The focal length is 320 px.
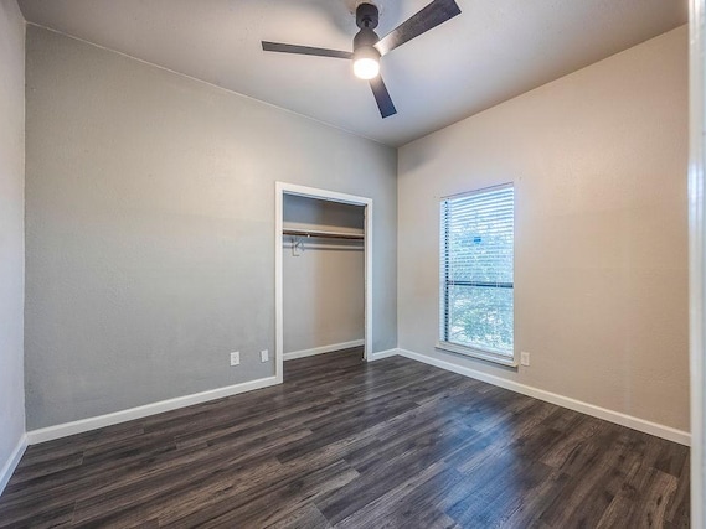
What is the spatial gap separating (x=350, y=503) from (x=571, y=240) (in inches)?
97.6

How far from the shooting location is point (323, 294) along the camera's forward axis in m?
4.39

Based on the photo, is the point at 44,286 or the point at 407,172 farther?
the point at 407,172

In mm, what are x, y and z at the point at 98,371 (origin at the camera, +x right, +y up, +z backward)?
(-1850, -779, -2398)

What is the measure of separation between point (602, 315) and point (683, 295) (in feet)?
1.60

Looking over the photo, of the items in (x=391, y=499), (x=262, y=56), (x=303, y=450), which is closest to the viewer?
(x=391, y=499)

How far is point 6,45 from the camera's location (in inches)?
74.5

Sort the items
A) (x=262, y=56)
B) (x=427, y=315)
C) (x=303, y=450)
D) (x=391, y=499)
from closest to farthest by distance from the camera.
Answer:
(x=391, y=499), (x=303, y=450), (x=262, y=56), (x=427, y=315)

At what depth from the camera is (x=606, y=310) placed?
2.36 metres

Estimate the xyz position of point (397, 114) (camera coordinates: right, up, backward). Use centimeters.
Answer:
(47, 155, -326)

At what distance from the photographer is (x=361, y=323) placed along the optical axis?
4.71m

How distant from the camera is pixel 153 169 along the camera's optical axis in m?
2.61

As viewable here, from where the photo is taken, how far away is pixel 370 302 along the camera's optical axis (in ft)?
12.9

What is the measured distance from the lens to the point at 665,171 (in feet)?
6.83

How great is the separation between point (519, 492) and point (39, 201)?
3.43 metres

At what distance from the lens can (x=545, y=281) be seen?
271cm

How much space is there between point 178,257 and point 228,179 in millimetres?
824

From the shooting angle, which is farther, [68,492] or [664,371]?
[664,371]

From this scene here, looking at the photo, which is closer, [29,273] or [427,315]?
[29,273]

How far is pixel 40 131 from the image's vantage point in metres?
2.22

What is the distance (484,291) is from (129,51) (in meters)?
3.66

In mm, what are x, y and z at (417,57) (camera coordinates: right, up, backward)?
(495, 1570, -2390)

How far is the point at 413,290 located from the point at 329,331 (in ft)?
4.34
